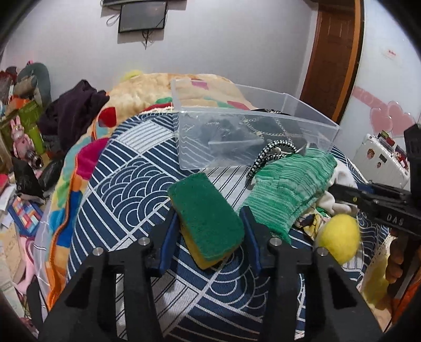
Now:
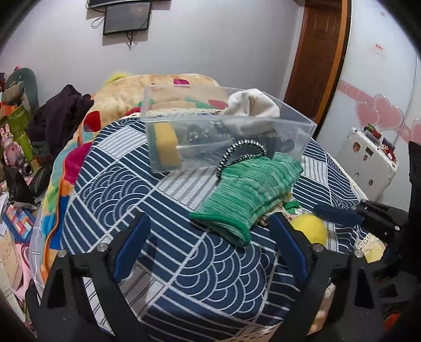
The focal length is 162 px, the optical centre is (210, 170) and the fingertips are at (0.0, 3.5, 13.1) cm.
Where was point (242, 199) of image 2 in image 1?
[279, 202]
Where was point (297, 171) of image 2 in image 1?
[331, 166]
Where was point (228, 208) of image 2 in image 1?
[266, 212]
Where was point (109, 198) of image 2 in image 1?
[131, 195]
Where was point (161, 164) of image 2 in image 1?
[190, 160]
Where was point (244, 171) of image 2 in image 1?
[279, 172]
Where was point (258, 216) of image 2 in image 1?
[296, 218]
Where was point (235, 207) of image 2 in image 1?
[273, 211]
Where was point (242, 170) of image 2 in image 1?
[276, 171]
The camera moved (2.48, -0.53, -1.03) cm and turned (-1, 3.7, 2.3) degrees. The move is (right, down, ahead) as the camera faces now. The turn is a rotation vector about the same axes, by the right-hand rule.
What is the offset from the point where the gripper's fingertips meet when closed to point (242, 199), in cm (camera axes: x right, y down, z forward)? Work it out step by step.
Match in image 1: (279, 202)
Lens distortion: too large to triangulate
Depth by eye ≈ 14.1 cm
Right of the camera = (x − centre x) × depth / focal length = (242 − 210) × 14.1 / 162 = 2.8 cm
Down from the camera = (y − centre y) × depth / focal length = (199 − 170) × 14.1 / 162 = 2.5 cm
From the fingertips = (right, down, depth) − fingertips = (2.8, 2.5, 14.1) − (0.0, 3.5, 13.1) = (2.8, -1.0, 1.0) cm
Would the fingertips close on that exact spot? maybe
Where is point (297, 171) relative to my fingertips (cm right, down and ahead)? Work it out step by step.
Match in image 1: (331, 166)
Lens distortion: too large to triangulate
Depth by eye ≈ 15.2 cm
Right of the camera ≈ 9.0 cm
Down from the camera ≈ 0.2 cm
From the fingertips = (right, down, depth) − fingertips = (9.0, 0.2, 15.2) − (0.0, 3.5, 13.1) = (9.0, -3.3, 2.1) cm
Would the fingertips close on that exact spot? no
